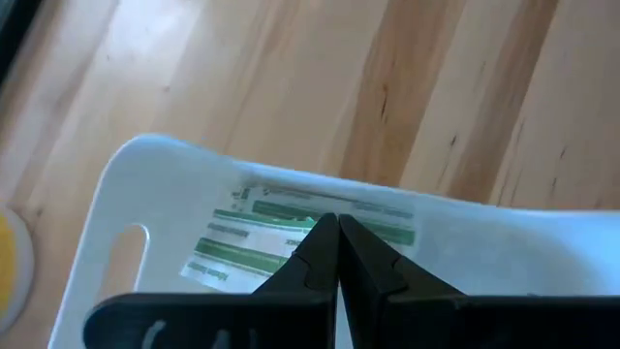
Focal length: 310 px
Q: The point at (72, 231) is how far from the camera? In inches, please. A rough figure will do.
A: 9 inches
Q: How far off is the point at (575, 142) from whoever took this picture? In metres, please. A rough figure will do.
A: 0.15 metres
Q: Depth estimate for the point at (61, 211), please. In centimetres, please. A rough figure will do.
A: 24 centimetres
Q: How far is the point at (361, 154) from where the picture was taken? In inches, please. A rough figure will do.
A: 7 inches
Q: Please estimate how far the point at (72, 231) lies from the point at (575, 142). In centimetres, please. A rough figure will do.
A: 33 centimetres
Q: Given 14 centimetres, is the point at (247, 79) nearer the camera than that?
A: no
